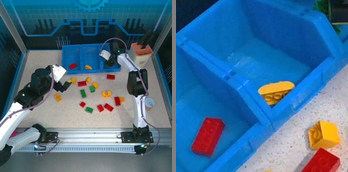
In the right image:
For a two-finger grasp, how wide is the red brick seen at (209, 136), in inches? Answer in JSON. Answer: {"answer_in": 1.4}
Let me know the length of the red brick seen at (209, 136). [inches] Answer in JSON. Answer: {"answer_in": 2.6}
